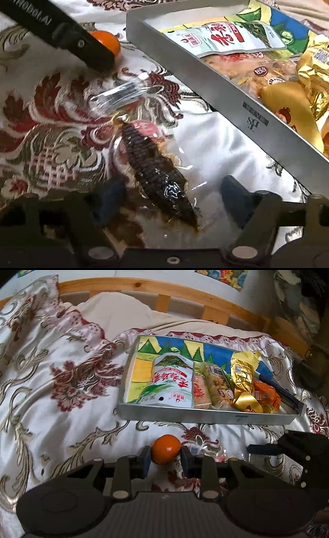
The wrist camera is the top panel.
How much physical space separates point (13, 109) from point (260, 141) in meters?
0.196

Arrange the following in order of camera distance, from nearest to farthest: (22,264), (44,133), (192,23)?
1. (22,264)
2. (44,133)
3. (192,23)

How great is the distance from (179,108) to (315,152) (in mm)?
107

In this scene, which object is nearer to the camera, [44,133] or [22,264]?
[22,264]

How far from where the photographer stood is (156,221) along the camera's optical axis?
14.0 centimetres

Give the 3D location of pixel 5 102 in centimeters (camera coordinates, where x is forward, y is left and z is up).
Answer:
(17.3, 13.3, 2.4)

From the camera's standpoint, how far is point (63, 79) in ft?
0.638

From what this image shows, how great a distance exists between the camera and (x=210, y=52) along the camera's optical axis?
0.217 metres

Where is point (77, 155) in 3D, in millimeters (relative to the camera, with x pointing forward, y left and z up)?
(162, 60, -15)

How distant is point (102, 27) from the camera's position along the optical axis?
10.33 inches

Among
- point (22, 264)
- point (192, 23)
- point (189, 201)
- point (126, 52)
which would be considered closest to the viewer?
point (22, 264)

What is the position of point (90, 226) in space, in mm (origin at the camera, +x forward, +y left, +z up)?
(70, 23, -29)

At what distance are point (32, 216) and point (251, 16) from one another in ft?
1.341

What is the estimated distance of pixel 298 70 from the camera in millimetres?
177

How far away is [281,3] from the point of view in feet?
1.257

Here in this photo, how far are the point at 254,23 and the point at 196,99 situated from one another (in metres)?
0.150

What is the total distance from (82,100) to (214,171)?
115 millimetres

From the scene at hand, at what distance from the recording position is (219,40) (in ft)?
0.758

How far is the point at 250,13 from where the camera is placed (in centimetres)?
36.1

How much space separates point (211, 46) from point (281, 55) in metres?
0.097

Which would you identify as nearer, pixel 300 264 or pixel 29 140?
pixel 300 264

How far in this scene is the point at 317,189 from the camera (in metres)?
0.145
